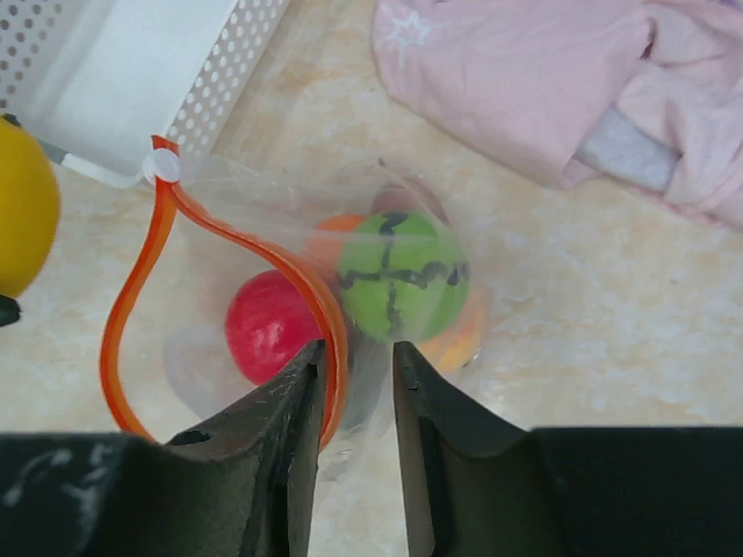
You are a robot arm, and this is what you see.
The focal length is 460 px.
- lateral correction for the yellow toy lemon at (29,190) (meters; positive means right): -0.12
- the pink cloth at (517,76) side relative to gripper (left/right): right
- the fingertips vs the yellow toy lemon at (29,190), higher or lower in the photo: lower
